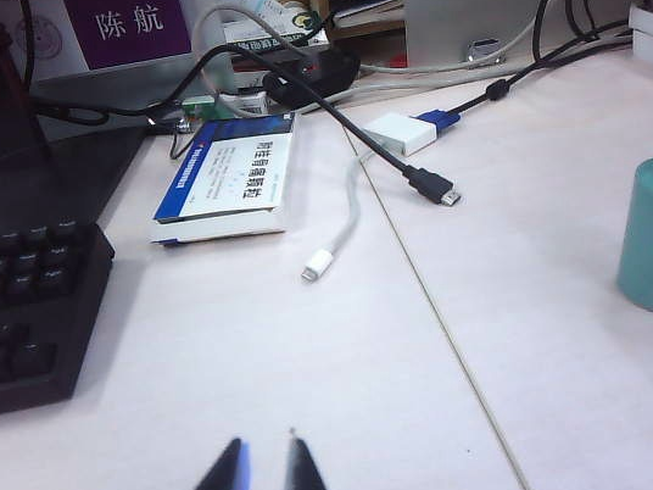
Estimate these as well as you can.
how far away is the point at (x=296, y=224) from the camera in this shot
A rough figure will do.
0.41 m

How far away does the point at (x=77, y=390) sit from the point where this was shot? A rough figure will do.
0.30 m

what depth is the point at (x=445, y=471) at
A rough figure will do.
0.23 m

